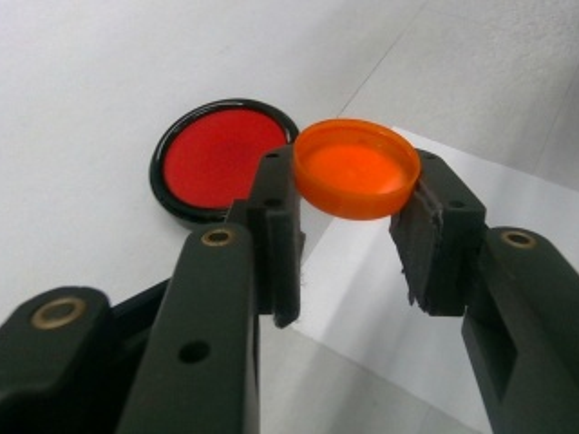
Please tell me the depth of the surface at column 306, row 219 as seen from the camera. In inches, please. Just the number.
6.5
Distance of the surface at column 84, row 37 from the lens (inches)? Just the number.
10.2
How much distance separates the camera from the surface at column 547, row 254 (inches)? Just the number.
2.4
Quick one: depth of the surface at column 402, row 348 (inches)? Just the number.
5.3
Quick check: how far is the surface at column 368, row 382 from the surface at column 84, row 37 (inches)? Just the number.
10.5
how far is it the surface at column 402, row 348 to the surface at column 306, row 219
In inches, please. Just the number.
2.5
